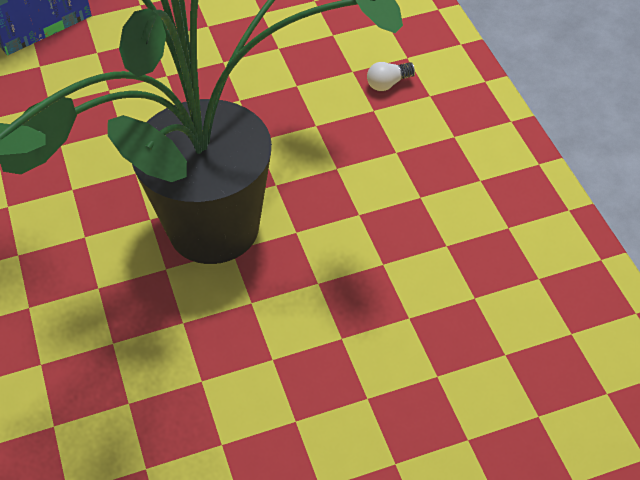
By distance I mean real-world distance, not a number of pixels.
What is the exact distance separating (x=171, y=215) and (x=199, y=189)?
30mm

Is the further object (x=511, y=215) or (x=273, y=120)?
(x=273, y=120)

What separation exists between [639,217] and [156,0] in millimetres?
884

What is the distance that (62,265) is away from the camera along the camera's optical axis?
71.5 centimetres

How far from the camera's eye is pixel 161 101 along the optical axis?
0.61 meters

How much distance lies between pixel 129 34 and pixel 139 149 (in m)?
0.12

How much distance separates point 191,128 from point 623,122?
113.9 centimetres

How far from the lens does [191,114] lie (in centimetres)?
63.9

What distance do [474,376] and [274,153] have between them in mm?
233

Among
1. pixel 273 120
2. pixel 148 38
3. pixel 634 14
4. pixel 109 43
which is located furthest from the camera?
pixel 634 14

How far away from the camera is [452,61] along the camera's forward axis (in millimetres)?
834

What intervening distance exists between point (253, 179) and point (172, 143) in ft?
0.22

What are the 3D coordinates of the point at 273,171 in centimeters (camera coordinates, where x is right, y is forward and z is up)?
(-3.4, 76.5, 5.0)

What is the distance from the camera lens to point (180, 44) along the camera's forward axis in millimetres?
578

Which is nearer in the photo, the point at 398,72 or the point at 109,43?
the point at 398,72

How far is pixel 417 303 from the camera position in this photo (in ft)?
2.26

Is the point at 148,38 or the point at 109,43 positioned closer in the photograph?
the point at 148,38

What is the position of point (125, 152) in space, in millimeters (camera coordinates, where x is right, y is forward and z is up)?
(-111, 596, 50)

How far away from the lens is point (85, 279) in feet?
2.32

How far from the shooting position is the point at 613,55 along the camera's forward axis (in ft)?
5.67

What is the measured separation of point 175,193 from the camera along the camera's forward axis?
64.5cm

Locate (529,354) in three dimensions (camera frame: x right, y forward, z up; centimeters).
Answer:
(13.3, 66.3, -7.3)

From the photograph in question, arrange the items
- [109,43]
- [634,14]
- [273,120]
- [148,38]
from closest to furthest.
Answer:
[148,38] < [273,120] < [109,43] < [634,14]
